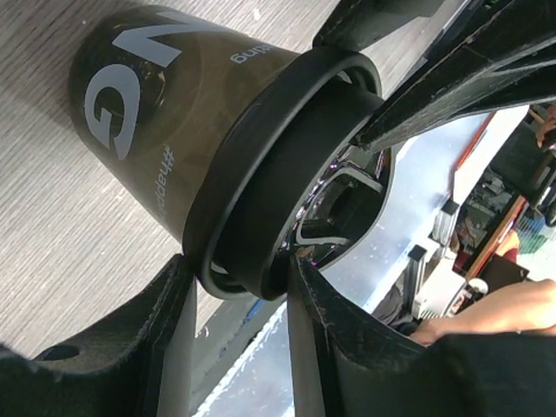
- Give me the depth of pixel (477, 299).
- 107.7 cm
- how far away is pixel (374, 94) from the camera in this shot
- 13.2 cm
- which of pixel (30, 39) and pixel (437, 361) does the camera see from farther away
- pixel (30, 39)
